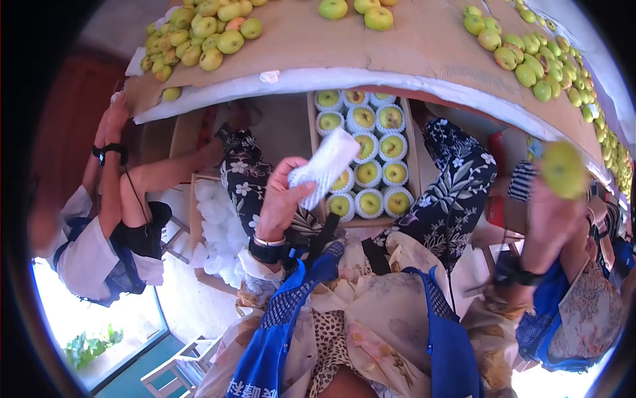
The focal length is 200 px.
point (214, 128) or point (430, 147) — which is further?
point (214, 128)

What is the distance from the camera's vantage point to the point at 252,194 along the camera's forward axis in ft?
1.481

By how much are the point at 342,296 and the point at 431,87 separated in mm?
385

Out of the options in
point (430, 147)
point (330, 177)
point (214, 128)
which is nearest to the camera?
point (330, 177)

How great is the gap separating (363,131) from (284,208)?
13.47 inches

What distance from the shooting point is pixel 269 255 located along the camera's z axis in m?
0.315

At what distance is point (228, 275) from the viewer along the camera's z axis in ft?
1.820

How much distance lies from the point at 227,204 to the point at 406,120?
2.036 feet

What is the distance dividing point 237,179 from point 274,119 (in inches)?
16.44

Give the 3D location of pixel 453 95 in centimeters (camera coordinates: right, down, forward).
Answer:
(23.1, -21.9, 31.3)

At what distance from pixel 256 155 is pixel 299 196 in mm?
316

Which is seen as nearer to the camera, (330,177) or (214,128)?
(330,177)

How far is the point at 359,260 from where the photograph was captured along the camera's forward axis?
341 millimetres

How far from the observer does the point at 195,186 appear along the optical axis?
544mm

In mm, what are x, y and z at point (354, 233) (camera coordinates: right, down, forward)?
(64, 103, 767)

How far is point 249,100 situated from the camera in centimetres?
74.8

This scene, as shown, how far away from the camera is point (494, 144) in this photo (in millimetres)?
623

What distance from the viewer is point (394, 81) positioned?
0.316m

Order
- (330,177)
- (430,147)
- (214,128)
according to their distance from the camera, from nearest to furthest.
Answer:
1. (330,177)
2. (430,147)
3. (214,128)

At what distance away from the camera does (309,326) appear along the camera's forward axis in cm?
20.9

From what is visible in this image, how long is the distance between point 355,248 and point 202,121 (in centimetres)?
80.3

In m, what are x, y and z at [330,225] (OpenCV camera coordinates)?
(-0.017, 0.049, 0.515)
